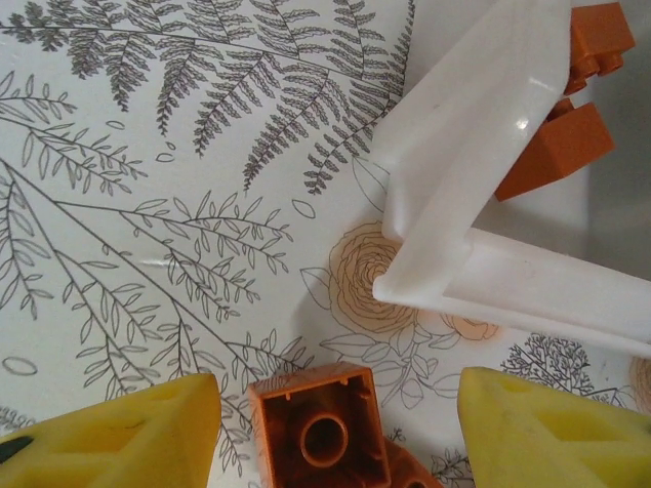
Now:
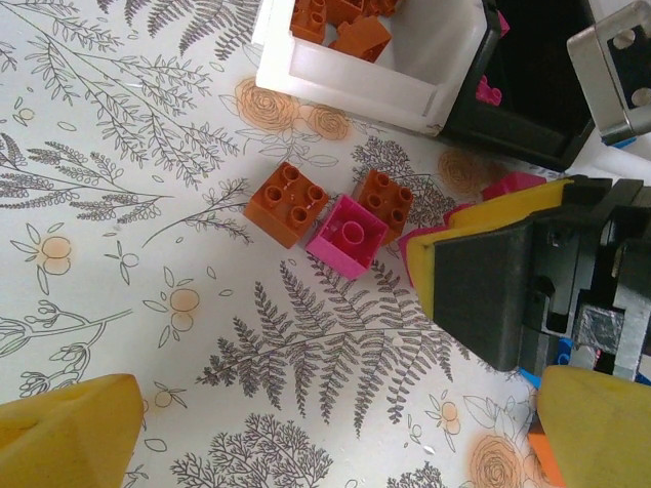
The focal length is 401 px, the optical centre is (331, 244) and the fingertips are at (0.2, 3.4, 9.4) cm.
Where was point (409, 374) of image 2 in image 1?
out of view
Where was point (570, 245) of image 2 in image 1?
out of view
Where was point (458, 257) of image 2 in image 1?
out of view
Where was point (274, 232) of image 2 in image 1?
out of view
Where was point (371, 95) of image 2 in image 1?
[591, 323]
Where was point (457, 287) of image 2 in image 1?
out of view
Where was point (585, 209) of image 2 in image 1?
out of view
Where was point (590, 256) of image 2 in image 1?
out of view
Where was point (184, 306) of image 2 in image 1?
out of view
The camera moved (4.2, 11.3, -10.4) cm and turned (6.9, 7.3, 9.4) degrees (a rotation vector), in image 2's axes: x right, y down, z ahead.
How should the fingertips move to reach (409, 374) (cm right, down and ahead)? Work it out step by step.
Match in image 1: out of view, so can't triangulate
Depth by eye ≈ 22.1 cm
Right of the camera = (x - centre x) · depth / focal length = (409 - 331) · 22.1 / 401 = 4.3 cm
Down from the camera = (y - centre y) · depth / focal length = (374 - 244) · 22.1 / 401 = 7.2 cm
From the fingertips = (right, down, depth) - fingertips = (4.3, 7.2, 22.1) - (0.2, 3.4, 9.4) = (4.1, 3.8, 12.7) cm
Would closing now pinch that exact spot? no
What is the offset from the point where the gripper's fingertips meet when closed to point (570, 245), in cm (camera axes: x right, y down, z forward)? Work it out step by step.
Match in image 1: out of view, so can't triangulate
Depth by eye ≈ 13.0 cm
Right of the camera = (x - centre x) · depth / focal length = (570 - 331) · 13.0 / 401 = 7.7 cm
Down from the camera = (y - centre y) · depth / focal length = (245 - 244) · 13.0 / 401 = 0.0 cm
From the fingertips = (right, down, depth) - fingertips = (7.7, 0.0, 13.0) - (0.2, 3.4, 9.4) = (7.5, -3.4, 3.6) cm
Would closing now pinch that exact spot? no
